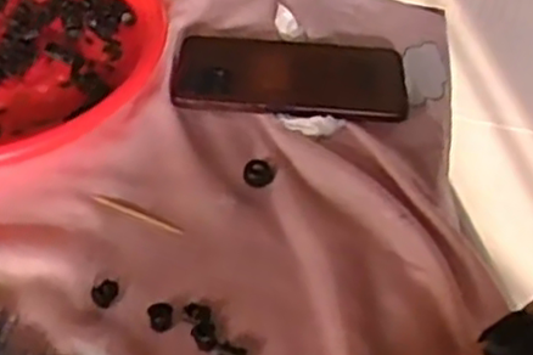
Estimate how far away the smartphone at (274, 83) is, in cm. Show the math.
Opposite edges: (172, 70), (405, 85)
Real size parallel to the image plane: about 16.9 cm
Size in pixels = sqrt((405 - 172)^2 + (85 - 70)^2) = 233 px
Focal length: about 800 px
Distance = focal length * real size / size in pixels = 800 * 16.9 / 233 = 58.0 cm
